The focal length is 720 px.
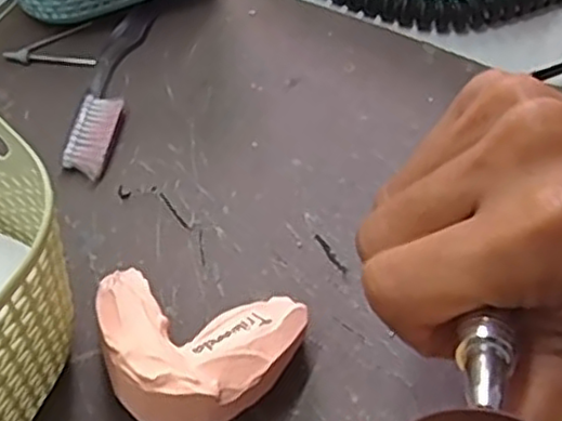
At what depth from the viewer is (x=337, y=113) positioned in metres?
0.32

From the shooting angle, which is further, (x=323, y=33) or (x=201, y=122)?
(x=323, y=33)

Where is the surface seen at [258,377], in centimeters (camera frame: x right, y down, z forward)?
(-0.7, 4.9, 22.8)

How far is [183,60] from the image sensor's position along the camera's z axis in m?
0.33

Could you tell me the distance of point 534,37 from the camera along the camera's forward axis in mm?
356

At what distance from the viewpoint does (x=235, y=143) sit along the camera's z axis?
30.8 centimetres

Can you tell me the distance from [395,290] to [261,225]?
0.375ft

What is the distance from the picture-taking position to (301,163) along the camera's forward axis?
303 mm

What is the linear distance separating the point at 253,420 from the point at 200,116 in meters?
0.13

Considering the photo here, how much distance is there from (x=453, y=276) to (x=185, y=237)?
134 mm

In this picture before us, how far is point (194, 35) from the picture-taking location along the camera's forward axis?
34.1cm

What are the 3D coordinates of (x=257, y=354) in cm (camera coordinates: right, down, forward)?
(-0.8, 4.3, 23.0)

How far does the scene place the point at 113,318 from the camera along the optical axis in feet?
0.77

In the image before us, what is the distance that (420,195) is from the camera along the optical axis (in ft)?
0.62

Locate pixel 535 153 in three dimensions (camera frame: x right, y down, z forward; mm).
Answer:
(60, -14, 172)

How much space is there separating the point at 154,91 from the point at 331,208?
98 mm

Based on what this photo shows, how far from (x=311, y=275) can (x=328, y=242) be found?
0.62 inches

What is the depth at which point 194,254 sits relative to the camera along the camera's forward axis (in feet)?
0.91

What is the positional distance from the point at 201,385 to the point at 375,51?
0.613ft
